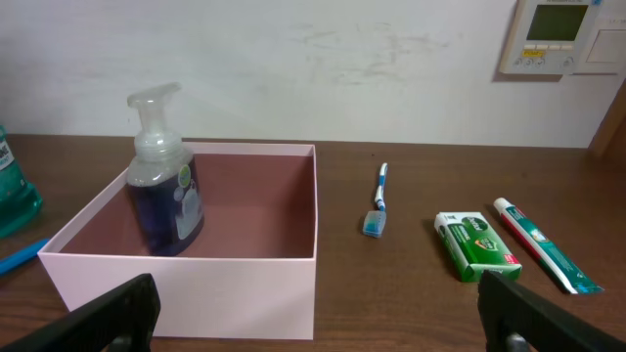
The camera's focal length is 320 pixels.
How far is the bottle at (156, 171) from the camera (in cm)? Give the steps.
Real size ≈ 6.5 cm
Edge pixels: (127, 177), (195, 165)
Size in pixels = √((195 - 127)² + (177 - 165)²) = 69 px
Depth = focal length × real size / size in pixels = 320 × 6.5 / 69 = 30.1 cm
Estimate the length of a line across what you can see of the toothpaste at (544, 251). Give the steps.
Real size ≈ 13.8 cm
Edge pixels: (494, 203), (588, 293)
Size in pixels = √((588 - 494)² + (293 - 203)²) = 130 px
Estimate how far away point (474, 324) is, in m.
0.276
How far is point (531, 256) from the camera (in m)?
0.352
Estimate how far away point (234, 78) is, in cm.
57.5
